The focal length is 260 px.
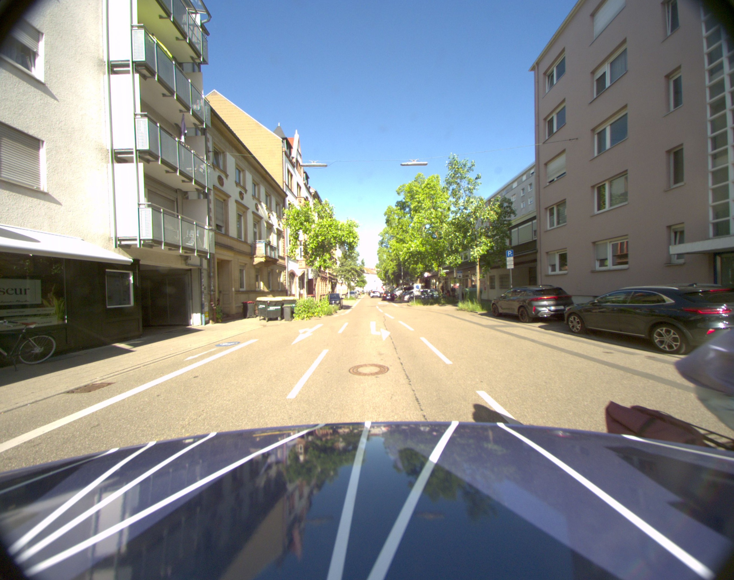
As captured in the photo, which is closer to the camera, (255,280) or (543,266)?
(543,266)

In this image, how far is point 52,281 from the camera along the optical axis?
7.44m

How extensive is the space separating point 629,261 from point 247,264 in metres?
20.1

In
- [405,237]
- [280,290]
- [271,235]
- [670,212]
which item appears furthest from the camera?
[405,237]

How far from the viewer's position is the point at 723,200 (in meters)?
8.34

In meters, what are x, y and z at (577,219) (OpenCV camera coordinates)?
(10.98, -3.83, 13.52)

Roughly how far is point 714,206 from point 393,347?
11.4 metres

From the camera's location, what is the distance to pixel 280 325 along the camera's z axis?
45.6ft

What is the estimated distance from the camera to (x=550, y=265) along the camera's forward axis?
52.5 ft

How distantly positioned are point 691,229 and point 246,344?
15.7 m

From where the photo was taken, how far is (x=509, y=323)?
12213 millimetres

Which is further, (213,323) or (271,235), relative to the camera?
(271,235)

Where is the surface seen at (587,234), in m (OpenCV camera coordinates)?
(10.99, -2.92, 12.94)

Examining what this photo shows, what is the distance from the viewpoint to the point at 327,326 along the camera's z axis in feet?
40.8

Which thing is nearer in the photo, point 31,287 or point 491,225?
point 31,287

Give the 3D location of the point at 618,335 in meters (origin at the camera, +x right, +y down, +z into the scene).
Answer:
(6.63, 1.12, 6.83)

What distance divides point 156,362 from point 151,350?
179 cm

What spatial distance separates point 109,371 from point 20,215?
426 centimetres

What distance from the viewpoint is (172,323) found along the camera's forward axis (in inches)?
485

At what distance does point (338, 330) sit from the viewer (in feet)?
36.4

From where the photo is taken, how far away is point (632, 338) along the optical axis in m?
6.51

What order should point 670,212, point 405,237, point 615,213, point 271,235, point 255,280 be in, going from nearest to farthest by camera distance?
point 670,212, point 615,213, point 255,280, point 271,235, point 405,237

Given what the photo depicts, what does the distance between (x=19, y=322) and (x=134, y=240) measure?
3.40 meters
